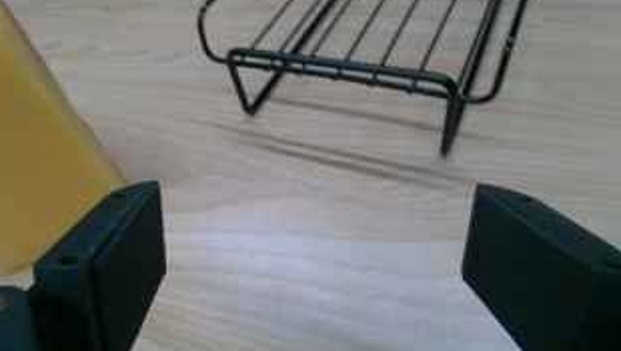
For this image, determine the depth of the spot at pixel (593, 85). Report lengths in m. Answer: ~0.224 m
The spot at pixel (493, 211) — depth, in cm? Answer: ~9.0 cm
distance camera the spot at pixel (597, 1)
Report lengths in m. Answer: ~0.269 m
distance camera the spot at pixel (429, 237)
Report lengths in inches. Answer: ~7.2 in
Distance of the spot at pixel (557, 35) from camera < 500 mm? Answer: Yes
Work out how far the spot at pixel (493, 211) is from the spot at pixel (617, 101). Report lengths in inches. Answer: ~6.7 in
